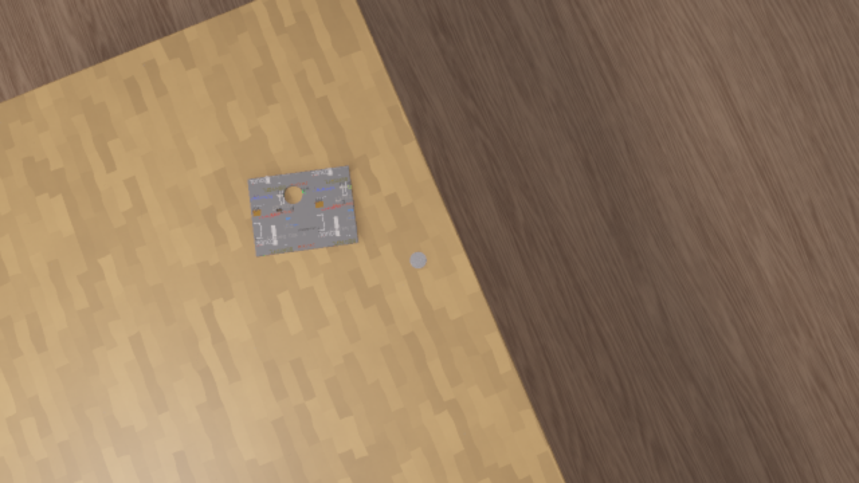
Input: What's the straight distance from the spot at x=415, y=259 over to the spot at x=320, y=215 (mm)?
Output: approximately 139 mm
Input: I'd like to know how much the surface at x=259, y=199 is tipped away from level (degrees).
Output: approximately 0°
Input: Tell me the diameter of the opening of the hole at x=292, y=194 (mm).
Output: approximately 25 mm
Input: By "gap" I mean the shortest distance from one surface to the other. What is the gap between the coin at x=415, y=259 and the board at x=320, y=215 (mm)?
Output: approximately 71 mm
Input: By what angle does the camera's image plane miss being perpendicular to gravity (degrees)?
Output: approximately 8°
